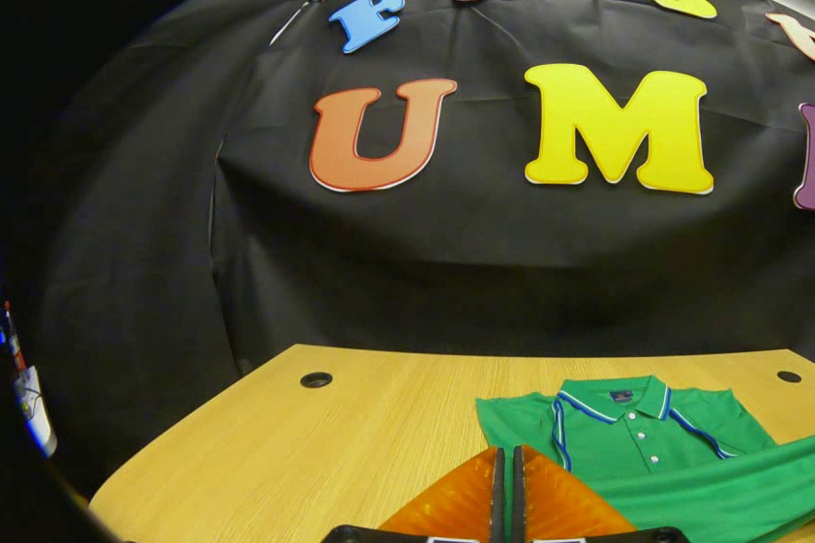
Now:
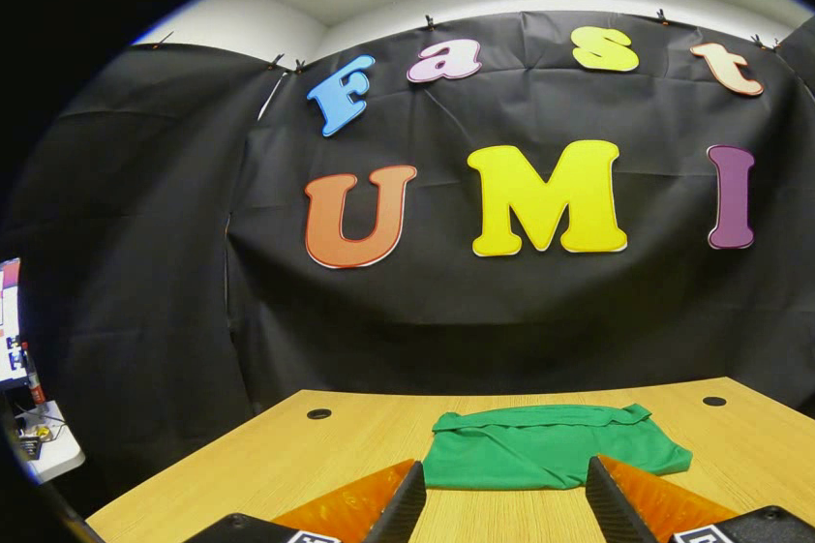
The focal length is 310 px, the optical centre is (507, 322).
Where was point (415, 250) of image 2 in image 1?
[450, 172]
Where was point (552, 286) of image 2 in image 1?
[619, 226]
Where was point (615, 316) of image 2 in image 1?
[687, 272]
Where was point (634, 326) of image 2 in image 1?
[704, 286]
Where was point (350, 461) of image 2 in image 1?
[361, 453]
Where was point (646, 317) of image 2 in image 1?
[717, 277]
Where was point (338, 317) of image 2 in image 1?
[344, 255]
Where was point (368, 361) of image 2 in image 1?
[380, 310]
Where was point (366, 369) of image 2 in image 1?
[377, 320]
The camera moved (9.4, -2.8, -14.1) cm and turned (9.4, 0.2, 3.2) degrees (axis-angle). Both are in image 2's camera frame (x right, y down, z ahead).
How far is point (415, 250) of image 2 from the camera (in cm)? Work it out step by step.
Same point in image 1: (450, 172)
Lens distortion: too large to triangulate
Estimated depth ≈ 63.5 cm
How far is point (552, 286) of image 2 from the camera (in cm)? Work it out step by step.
Same point in image 1: (619, 226)
Lens distortion: too large to triangulate
Estimated depth ≈ 64.5 cm
